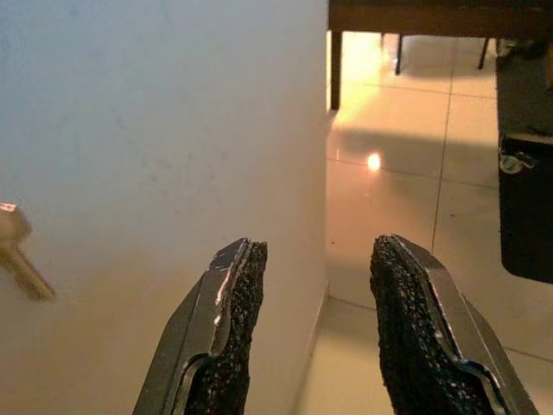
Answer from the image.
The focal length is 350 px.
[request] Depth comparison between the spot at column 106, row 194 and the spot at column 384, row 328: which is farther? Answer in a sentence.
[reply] Between the spot at column 384, row 328 and the spot at column 106, row 194, the one that lies farther from the camera is the spot at column 106, row 194.
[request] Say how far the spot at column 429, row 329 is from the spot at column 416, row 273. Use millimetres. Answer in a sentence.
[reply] The distance of the spot at column 429, row 329 from the spot at column 416, row 273 is about 16 mm.
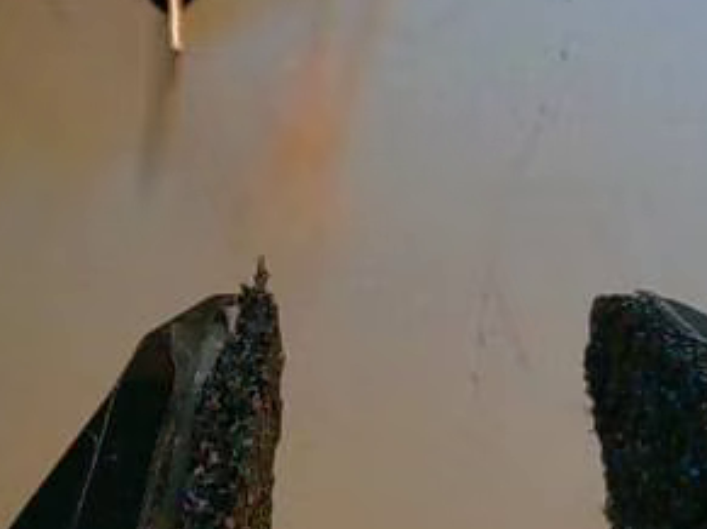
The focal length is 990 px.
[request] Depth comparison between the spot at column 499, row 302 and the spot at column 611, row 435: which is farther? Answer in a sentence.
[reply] Between the spot at column 611, row 435 and the spot at column 499, row 302, the one that lies farther from the camera is the spot at column 499, row 302.
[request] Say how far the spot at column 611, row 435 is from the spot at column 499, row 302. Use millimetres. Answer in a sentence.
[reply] The distance of the spot at column 611, row 435 from the spot at column 499, row 302 is about 140 mm.
